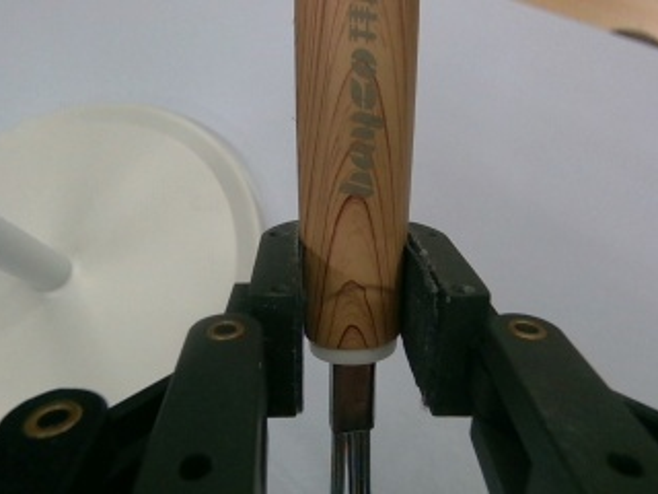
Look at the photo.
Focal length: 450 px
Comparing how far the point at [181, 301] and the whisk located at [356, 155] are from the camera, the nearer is the whisk located at [356, 155].
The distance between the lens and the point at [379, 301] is 9.4 cm.
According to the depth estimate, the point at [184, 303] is 20.5 cm from the camera.
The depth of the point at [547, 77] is 24.4 cm.
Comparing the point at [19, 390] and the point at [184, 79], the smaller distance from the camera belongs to the point at [19, 390].
